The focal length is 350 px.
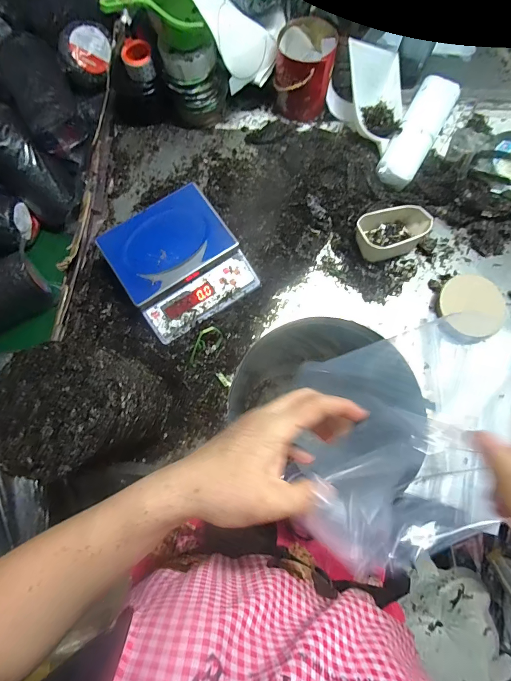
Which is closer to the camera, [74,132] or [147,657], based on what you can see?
[147,657]

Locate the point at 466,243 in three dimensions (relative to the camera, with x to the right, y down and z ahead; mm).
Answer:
(549, -252, 903)

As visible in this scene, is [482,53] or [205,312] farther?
[482,53]

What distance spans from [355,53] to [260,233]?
48.7 centimetres

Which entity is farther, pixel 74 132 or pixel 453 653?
pixel 74 132

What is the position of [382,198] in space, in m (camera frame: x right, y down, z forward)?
(0.338, -0.377, 0.921)

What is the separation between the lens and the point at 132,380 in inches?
24.04

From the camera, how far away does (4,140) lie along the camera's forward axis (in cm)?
123.3

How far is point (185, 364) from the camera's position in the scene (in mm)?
806

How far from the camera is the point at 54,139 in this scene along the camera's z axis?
4.215 ft

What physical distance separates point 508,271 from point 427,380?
0.36 meters

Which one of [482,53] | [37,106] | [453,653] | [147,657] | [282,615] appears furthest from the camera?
[37,106]

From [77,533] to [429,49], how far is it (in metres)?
1.25

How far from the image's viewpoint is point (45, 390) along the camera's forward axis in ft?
1.78

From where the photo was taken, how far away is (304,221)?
2.938 feet

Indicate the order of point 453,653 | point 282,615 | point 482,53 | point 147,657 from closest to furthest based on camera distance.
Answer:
1. point 147,657
2. point 282,615
3. point 453,653
4. point 482,53

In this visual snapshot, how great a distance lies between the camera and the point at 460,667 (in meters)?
0.78

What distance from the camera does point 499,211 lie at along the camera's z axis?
90.7cm

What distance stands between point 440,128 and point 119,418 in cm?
107.8

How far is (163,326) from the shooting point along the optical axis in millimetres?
809

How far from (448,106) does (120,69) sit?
896mm

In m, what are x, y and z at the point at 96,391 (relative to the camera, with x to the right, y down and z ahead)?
(-0.249, 0.079, 0.541)

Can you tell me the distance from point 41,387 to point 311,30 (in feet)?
3.40
